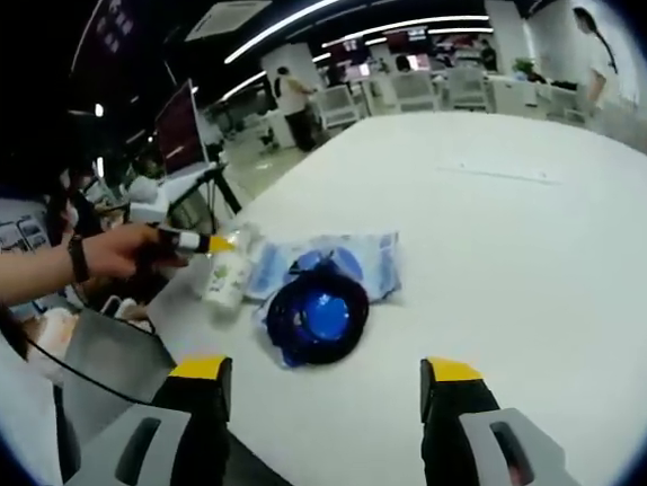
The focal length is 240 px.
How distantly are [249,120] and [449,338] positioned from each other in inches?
182.25

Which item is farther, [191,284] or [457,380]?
[191,284]

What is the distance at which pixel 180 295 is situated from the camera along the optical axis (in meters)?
0.411

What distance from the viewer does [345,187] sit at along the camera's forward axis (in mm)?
522

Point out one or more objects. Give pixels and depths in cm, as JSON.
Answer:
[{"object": "long white table", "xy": [513, 226], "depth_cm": 27.5}]

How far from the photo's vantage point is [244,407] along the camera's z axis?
20.8cm

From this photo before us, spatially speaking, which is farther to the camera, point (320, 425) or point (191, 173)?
point (191, 173)

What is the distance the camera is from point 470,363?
6.86 inches

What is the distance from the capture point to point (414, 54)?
7.487 ft

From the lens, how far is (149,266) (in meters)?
0.302

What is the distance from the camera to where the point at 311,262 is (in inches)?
13.32

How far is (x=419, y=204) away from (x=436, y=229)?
0.248 ft

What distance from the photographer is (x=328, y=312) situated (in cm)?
26.8

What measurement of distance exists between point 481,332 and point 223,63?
528.1 cm

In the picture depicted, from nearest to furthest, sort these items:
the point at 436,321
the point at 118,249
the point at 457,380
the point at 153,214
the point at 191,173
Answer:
the point at 457,380 < the point at 436,321 < the point at 118,249 < the point at 153,214 < the point at 191,173

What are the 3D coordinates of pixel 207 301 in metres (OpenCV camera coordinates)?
(-0.162, 0.082, 0.301)

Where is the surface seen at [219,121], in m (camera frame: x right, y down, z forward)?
(-2.067, -2.449, 4.013)

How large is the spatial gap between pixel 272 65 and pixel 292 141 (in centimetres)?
177.7
